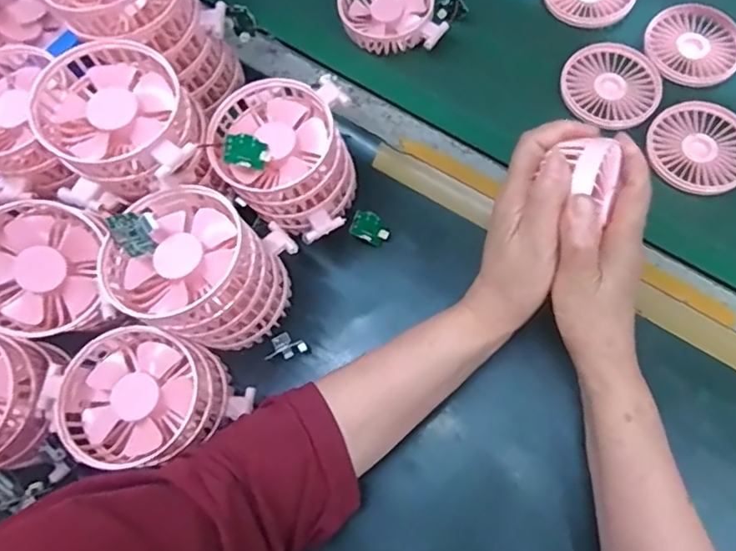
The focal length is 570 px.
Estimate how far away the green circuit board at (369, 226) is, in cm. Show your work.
Edge pixels: (350, 219), (390, 236)
Physical span ≈ 3.6 cm
Span in pixels = √((390 - 350)² + (236 - 219)²) = 43 px
Depth = focal length · physical span / span in pixels = 570 · 3.6 / 43 = 47.7 cm
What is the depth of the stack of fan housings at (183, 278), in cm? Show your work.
Edge pixels: (99, 279), (290, 279)
Physical span ≈ 13.6 cm
Span in pixels = 290 - 99 = 191 px
Depth = focal length · physical span / span in pixels = 570 · 13.6 / 191 = 40.6 cm
